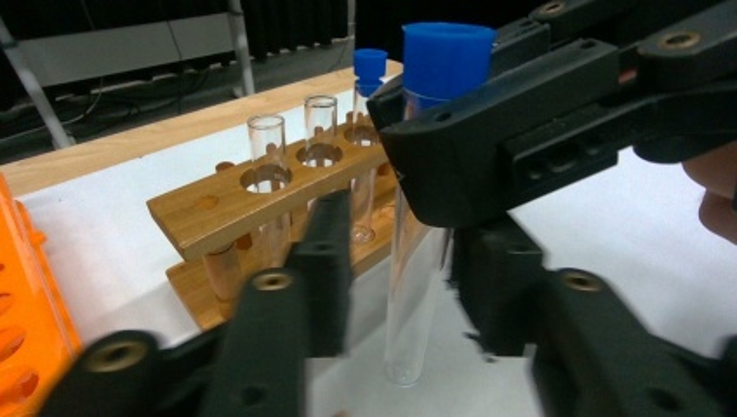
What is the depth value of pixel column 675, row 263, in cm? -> 25.7 cm
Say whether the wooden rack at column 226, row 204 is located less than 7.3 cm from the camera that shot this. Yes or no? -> No
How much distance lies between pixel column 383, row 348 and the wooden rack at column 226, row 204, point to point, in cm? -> 11.0 cm
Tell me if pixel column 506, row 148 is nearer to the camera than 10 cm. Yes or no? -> Yes
